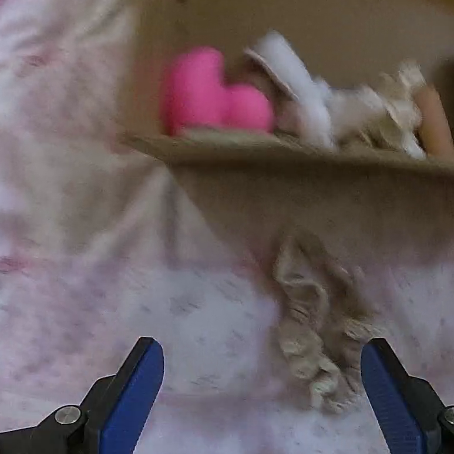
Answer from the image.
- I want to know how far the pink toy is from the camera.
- Approximately 13.8 cm
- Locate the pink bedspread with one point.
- (32, 259)
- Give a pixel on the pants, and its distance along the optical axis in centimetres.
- I can't see the pants here.
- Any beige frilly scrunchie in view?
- Yep
